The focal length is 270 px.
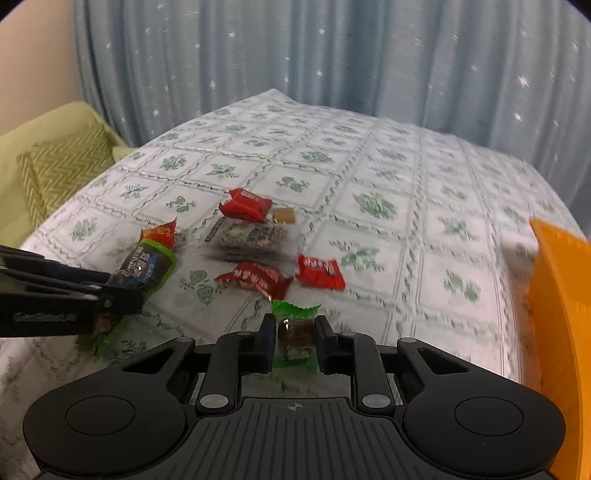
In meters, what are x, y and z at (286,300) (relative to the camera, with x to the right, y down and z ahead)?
(-0.005, 0.033, 0.202)

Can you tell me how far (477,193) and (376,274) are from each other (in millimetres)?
250

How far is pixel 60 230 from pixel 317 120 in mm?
514

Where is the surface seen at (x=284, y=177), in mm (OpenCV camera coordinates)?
(-12, -99, 339)

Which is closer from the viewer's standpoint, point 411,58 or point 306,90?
point 411,58

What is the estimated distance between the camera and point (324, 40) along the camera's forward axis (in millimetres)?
573

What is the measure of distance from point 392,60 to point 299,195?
51.3 cm

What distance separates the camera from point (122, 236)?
253 mm

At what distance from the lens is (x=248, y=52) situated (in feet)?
2.163

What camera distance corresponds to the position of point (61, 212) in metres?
0.293

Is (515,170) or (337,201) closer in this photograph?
(337,201)

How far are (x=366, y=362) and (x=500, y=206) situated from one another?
376 millimetres

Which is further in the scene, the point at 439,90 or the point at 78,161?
the point at 78,161

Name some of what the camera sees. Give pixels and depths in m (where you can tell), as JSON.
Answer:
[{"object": "green sofa cushion", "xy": [55, 170]}, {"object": "small green-wrapped brown snack", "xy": [296, 332], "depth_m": 0.130}, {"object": "table", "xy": [406, 207], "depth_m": 0.296}, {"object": "orange basket", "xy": [554, 295]}, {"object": "clear dark-printed packet", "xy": [251, 236]}]

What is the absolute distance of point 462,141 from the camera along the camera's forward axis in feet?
1.741

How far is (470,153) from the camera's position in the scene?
18.28 inches

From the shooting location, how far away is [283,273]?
0.681 feet

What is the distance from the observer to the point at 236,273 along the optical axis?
0.201 metres
